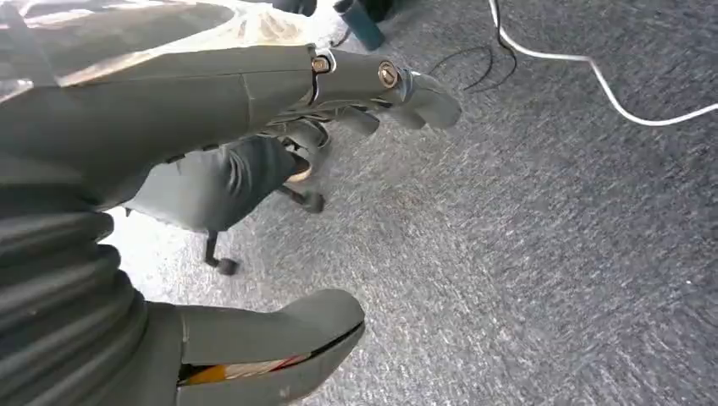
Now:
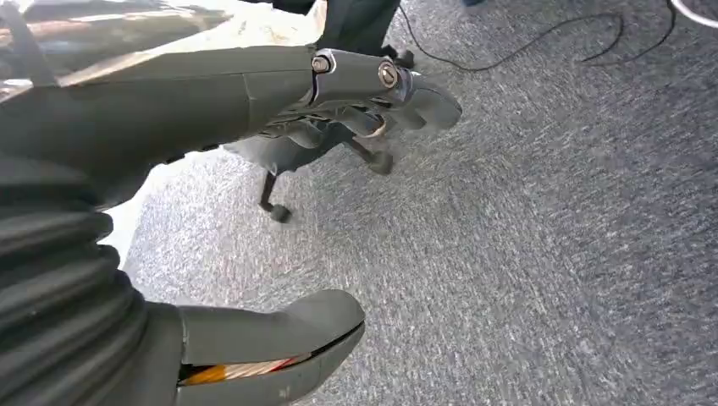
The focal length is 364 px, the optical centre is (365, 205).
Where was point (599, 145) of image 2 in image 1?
[489, 158]
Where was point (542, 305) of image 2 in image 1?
[465, 306]
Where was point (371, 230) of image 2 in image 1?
[313, 267]
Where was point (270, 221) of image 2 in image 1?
[219, 275]
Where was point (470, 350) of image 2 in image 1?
[413, 360]
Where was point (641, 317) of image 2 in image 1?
[541, 299]
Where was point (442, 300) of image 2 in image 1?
[383, 320]
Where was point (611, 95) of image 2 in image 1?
[492, 114]
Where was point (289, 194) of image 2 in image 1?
[233, 246]
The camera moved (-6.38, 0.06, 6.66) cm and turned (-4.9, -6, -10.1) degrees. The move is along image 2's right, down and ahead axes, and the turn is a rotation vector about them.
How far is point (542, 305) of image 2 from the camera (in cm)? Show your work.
Same point in image 1: (465, 306)
Lens distortion: small
With the camera's turn undone = (465, 306) rotated by (4.9, 6, 10.1) degrees = (487, 295)
Parallax in x = 487 - 542 = -55 px
Pixels from centre = 487 - 365 = 122 px
Depth = (focal length * move right - pixels from centre * move ahead) / parallax = (364 * (-6.38) - 122 * 6.66) / (-55) = (-2322.32 - 812.52) / (-55) = -3134.84 / (-55) = 57.0 cm
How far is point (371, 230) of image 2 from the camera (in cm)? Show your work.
Same point in image 1: (313, 267)
Lens distortion: small
With the camera's turn undone = (313, 267) rotated by (4.9, 6, 10.1) degrees = (344, 228)
Parallax in x = 344 - 371 = -27 px
Pixels from centre = 344 - 365 = -21 px
Depth = (focal length * move right - pixels from centre * move ahead) / parallax = (364 * (-6.38) - (-21) * 6.66) / (-27) = (-2322.32 - (-139.86)) / (-27) = -2182.46 / (-27) = 80.8 cm
